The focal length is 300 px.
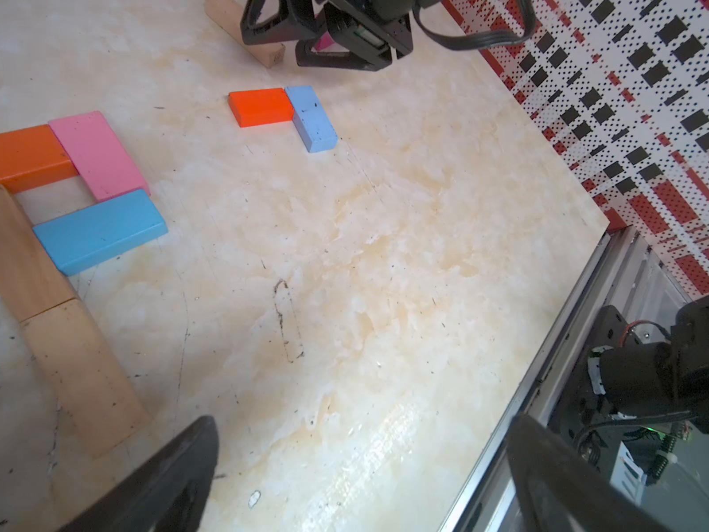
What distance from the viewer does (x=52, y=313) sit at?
16.2cm

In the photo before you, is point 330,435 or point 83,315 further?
point 330,435

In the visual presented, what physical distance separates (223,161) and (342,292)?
0.14 meters

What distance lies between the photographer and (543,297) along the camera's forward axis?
33.9cm

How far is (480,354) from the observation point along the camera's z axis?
0.28 meters

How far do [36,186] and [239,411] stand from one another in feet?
0.59

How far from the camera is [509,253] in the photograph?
342mm

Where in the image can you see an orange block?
(0, 158)

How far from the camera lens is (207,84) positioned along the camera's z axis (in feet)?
0.87

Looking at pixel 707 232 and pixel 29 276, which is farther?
pixel 707 232

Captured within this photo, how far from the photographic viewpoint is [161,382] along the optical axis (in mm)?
180

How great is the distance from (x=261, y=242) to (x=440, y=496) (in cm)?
22.1

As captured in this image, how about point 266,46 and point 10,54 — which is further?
point 266,46

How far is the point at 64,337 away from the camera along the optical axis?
16.0cm

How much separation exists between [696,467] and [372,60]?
1.766 ft

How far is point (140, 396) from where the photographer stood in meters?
0.17

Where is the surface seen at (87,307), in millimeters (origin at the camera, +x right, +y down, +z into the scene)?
(-155, 23, 178)

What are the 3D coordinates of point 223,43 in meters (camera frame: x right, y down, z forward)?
(-0.125, -0.199, 0.288)
